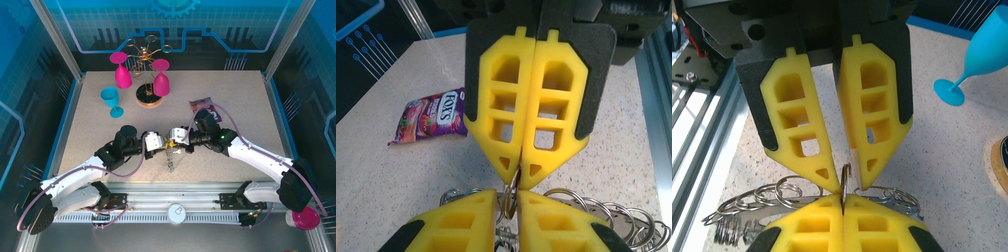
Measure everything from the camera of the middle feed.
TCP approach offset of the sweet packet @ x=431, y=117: 29.0cm
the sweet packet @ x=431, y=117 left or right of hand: left
